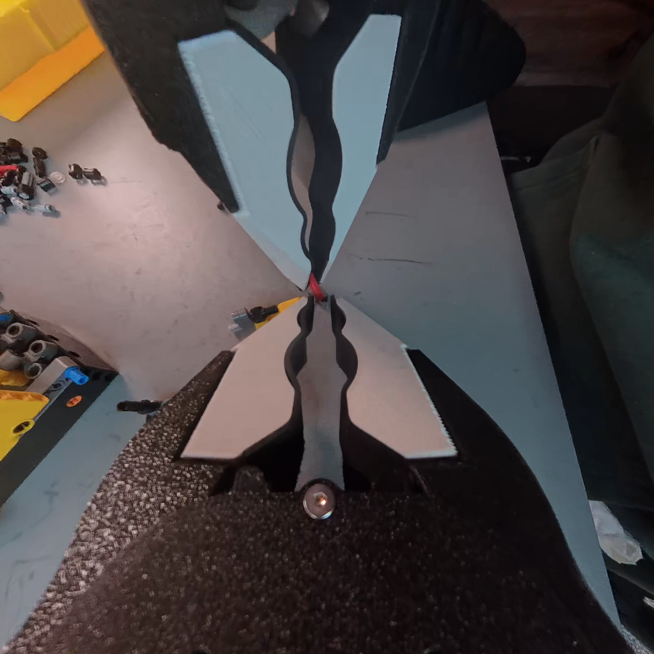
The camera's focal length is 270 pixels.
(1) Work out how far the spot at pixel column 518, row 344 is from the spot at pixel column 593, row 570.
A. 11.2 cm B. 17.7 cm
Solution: A
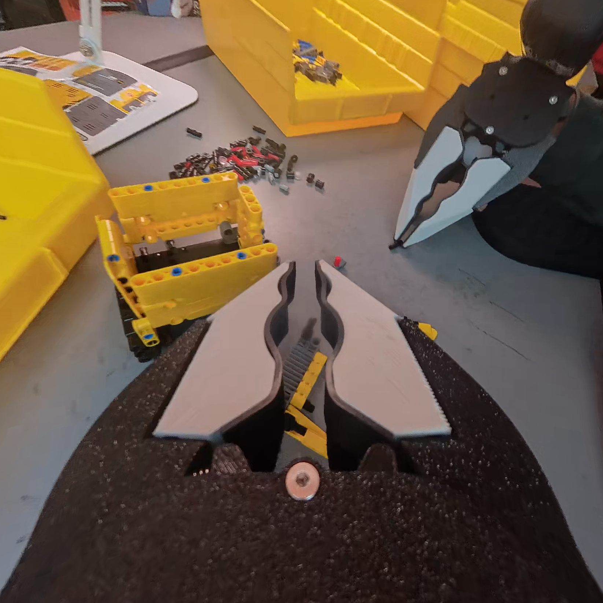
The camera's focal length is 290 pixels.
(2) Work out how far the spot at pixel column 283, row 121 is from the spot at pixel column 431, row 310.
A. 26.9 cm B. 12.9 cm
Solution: A
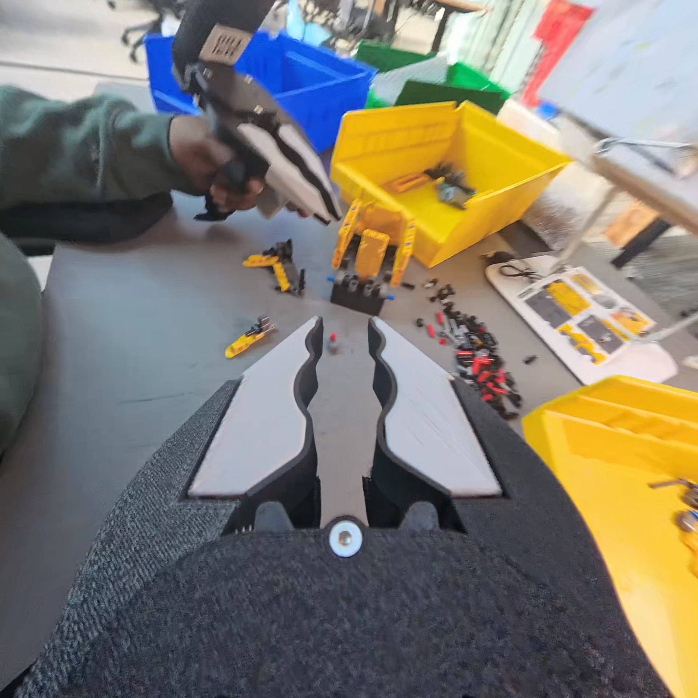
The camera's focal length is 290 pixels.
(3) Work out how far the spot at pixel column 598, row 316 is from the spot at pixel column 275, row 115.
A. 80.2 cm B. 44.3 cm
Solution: B
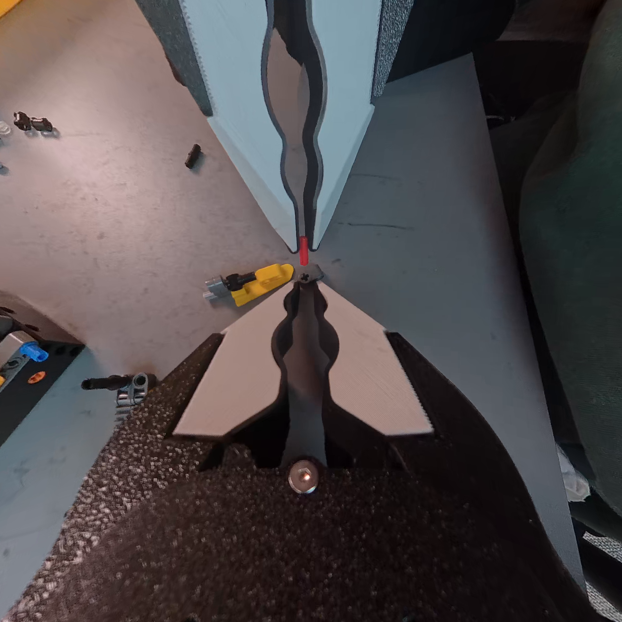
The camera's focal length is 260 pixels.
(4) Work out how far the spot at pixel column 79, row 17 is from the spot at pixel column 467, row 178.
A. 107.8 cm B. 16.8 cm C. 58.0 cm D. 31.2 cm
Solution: D
